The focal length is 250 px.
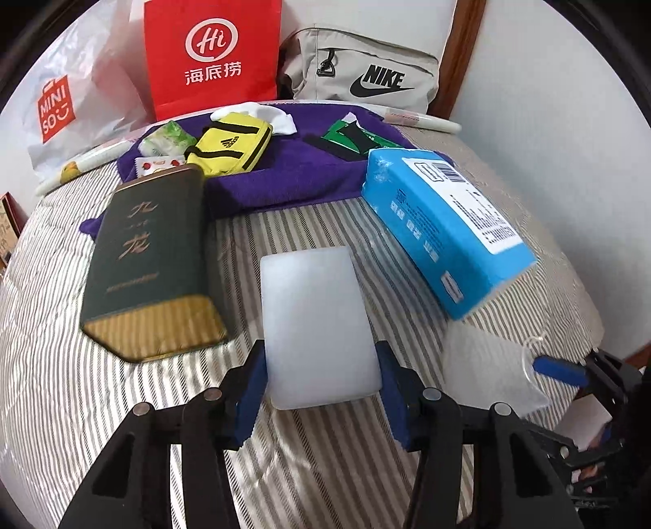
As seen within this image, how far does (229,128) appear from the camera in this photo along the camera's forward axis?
22.5 centimetres

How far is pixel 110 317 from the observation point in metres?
0.083

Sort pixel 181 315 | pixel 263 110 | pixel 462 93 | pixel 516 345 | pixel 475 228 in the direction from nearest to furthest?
pixel 181 315 → pixel 475 228 → pixel 516 345 → pixel 263 110 → pixel 462 93

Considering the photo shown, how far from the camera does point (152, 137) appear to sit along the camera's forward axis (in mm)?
192

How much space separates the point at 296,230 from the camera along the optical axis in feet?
0.685

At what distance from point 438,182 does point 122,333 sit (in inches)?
9.38

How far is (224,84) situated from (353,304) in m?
0.427

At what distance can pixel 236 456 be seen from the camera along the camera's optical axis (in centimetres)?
11.0

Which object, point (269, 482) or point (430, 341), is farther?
point (430, 341)

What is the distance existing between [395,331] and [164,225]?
16.1 cm

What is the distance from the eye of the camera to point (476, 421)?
0.206ft

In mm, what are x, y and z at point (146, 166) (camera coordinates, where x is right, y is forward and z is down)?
(-174, 184, -114)

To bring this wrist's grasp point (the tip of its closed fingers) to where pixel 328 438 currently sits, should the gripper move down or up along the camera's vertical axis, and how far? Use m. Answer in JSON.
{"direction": "down", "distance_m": 0.056}

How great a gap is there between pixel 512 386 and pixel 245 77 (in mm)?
544

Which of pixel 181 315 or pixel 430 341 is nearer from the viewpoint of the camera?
pixel 181 315

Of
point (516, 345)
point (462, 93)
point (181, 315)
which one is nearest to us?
point (181, 315)

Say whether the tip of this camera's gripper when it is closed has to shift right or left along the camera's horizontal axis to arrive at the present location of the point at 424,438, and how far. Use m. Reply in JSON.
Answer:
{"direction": "right", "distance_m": 0.032}

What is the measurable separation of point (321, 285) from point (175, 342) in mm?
90

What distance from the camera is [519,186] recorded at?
44.0cm

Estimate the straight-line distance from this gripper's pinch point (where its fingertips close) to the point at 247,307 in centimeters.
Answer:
6.2

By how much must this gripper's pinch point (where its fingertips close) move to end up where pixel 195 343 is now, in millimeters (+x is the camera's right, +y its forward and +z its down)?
(-75, 3, 2)

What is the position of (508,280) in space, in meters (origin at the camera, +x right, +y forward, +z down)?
(0.131, 0.140, 0.000)

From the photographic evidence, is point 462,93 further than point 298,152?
Yes

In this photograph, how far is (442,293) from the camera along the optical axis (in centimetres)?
17.5

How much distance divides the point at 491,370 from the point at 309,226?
198 millimetres

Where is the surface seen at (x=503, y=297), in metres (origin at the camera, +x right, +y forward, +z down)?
(0.178, 0.197, 0.015)

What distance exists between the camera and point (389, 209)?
0.207 meters
